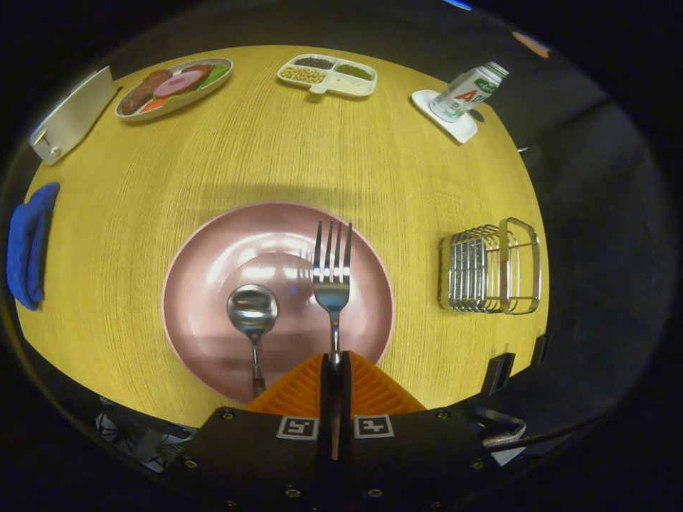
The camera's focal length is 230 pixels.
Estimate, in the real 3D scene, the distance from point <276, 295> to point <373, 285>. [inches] roughly 3.5 inches
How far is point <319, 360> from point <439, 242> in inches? roughly 8.7 inches
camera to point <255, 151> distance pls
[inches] roughly 8.9 inches
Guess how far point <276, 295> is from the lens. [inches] roughly 7.8 inches
